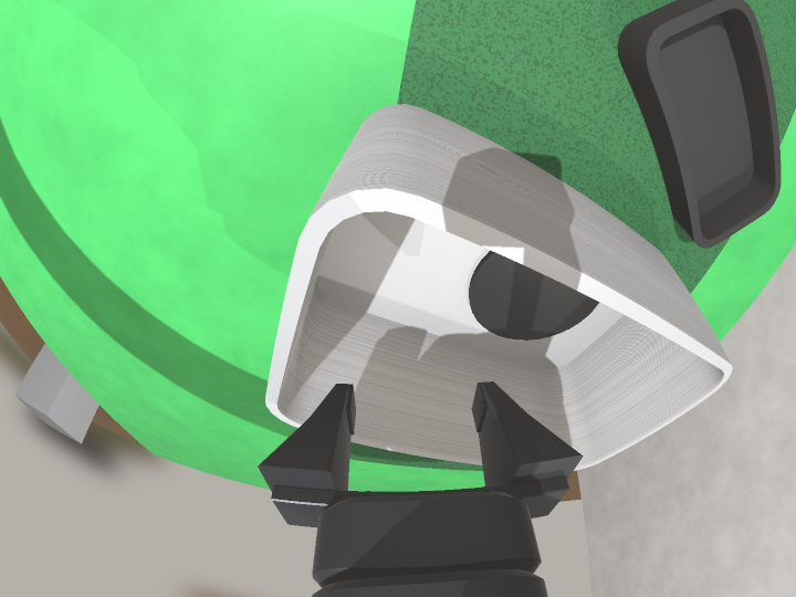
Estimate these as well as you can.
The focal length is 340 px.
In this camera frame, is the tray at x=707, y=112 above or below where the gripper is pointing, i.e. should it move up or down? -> up
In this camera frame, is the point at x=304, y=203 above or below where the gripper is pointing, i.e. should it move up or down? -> up
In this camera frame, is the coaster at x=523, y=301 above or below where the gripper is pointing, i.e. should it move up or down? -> up
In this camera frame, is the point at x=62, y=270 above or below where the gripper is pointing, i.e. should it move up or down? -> up
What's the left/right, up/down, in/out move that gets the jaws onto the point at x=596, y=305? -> right: 4.7 in, up: 0.4 in, forward: 2.3 in
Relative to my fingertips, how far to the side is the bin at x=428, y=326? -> right: 0.5 in
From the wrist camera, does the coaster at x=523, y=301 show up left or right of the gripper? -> right
